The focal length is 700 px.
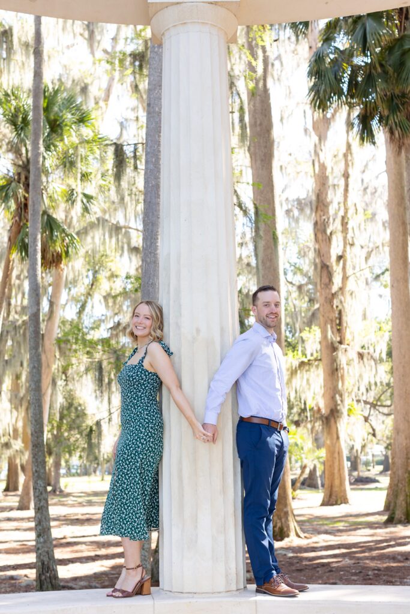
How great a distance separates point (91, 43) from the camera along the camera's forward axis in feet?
58.5

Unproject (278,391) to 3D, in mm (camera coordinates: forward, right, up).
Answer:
(3727, 391, -446)

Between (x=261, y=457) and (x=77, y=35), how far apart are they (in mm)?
18232

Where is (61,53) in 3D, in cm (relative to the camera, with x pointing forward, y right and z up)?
(1777, -362, 642)

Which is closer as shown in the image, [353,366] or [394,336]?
[394,336]

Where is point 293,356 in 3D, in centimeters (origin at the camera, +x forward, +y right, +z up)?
(1839, 231, -129)

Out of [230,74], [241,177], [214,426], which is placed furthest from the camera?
[241,177]

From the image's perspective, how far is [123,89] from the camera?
1772 cm

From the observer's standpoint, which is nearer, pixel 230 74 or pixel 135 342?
pixel 135 342

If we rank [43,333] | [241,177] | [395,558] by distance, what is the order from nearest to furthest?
[395,558] < [241,177] < [43,333]

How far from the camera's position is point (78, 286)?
20797 mm

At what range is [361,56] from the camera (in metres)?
11.1

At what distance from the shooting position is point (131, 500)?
364cm

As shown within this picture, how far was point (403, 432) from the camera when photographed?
1222 cm

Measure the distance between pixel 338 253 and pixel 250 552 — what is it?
15.8 metres

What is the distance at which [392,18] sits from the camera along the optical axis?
11.2 metres

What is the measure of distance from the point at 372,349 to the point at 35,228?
13.3 metres

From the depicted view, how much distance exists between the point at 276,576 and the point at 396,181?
10629mm

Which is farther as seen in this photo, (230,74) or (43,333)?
(43,333)

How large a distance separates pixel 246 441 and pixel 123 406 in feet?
2.23

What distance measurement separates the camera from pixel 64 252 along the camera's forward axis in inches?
514

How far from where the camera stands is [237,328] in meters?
3.85

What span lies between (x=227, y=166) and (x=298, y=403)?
1924 cm
